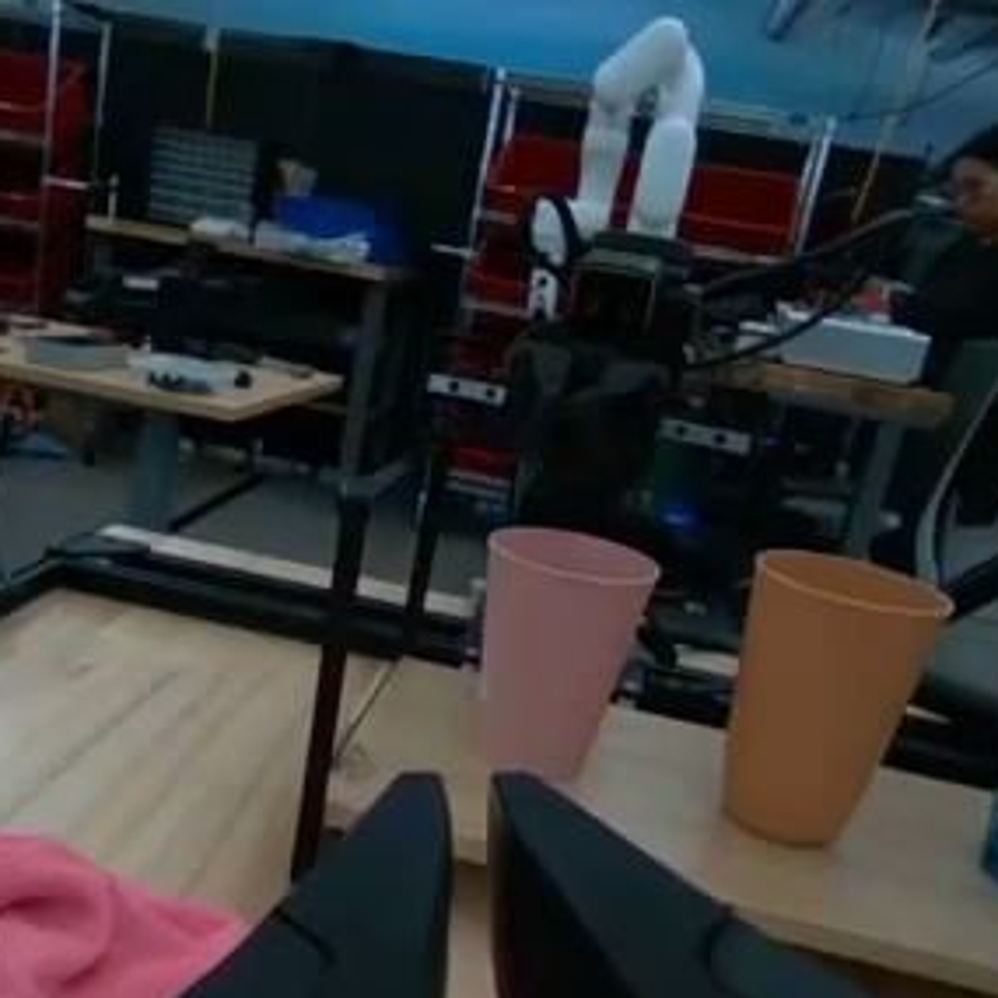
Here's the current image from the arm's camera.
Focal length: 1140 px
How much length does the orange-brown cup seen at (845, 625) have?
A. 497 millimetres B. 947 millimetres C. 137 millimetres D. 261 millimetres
C.
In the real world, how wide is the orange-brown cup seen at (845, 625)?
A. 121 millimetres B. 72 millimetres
B.
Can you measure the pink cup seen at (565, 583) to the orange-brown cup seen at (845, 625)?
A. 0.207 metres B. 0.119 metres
B.
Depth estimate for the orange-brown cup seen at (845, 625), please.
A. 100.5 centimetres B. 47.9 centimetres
B.
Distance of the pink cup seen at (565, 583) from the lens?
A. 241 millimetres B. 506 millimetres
B.
